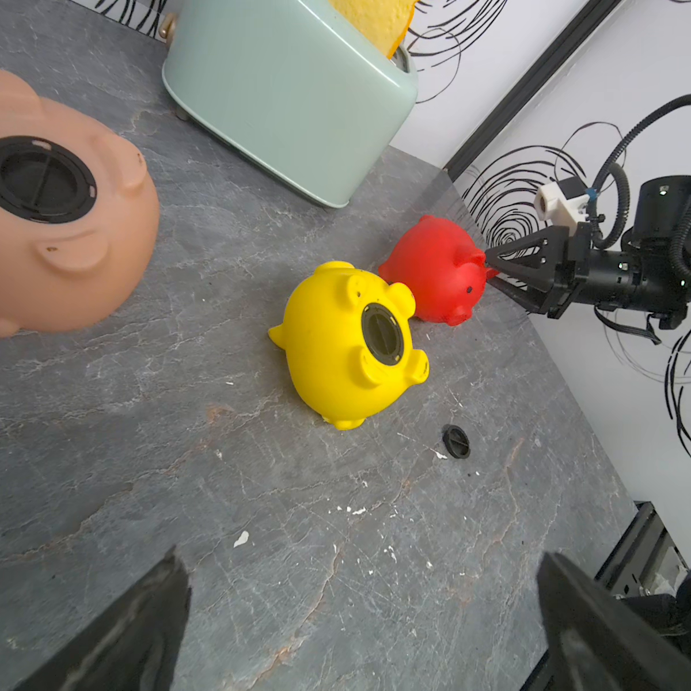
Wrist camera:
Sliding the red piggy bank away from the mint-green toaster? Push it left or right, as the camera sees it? right
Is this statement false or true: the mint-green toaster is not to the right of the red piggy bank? true
